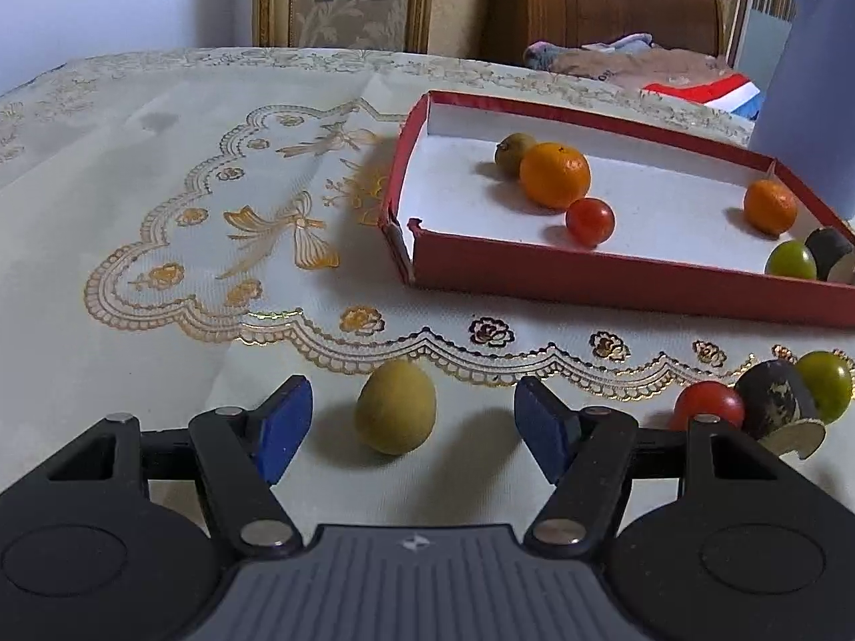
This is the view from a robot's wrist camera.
<question>Judging from the image, how far is the red tomato near <591, 218> from the small tan round fruit near <398, 399>?</question>
<answer>About 0.162 m</answer>
<question>Do you know how wide the small tan round fruit near <398, 399> is?</question>
<answer>About 0.025 m</answer>
<question>the tall blue kettle or the small tan round fruit near <398, 399> nearer to camera</question>
<answer>The small tan round fruit</answer>
